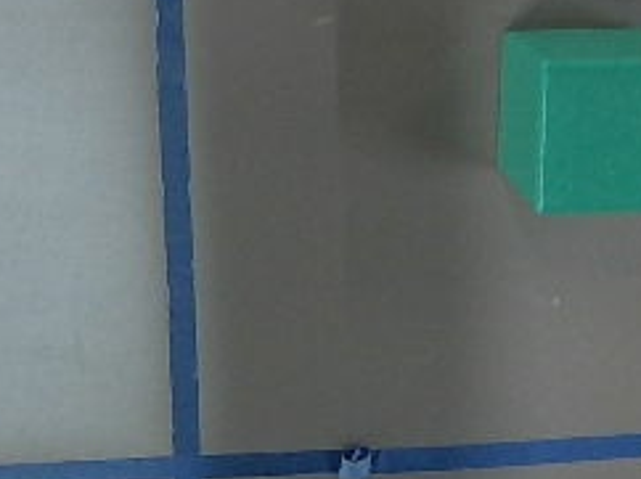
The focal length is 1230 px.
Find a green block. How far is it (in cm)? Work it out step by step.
Pixel: (597, 101)
Opposite edges: (598, 30), (598, 213)
Apparent size = 213 - 30 = 183 px
Real size: about 6.1 cm
Distance from the camera = focal length * real size / apparent size = 1230 * 6.1 / 183 = 41.0 cm
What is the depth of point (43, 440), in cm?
45.1
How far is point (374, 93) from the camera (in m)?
0.425
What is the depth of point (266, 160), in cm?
42.9
